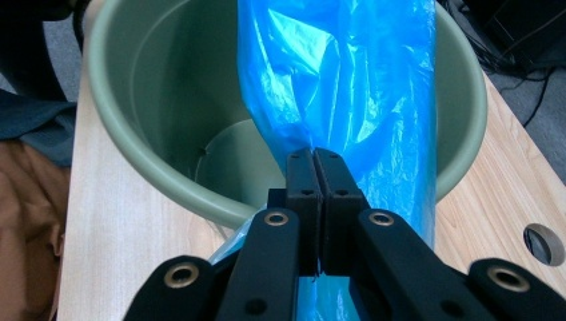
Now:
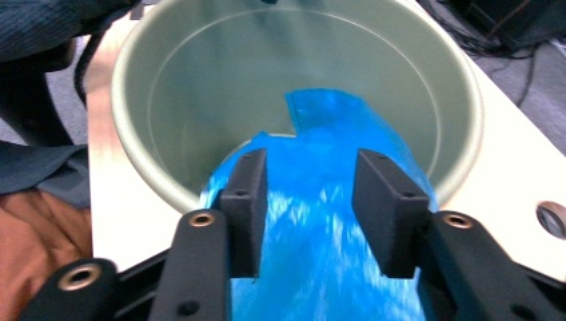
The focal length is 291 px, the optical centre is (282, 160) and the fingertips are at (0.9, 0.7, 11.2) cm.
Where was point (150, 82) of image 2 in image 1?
[133, 51]
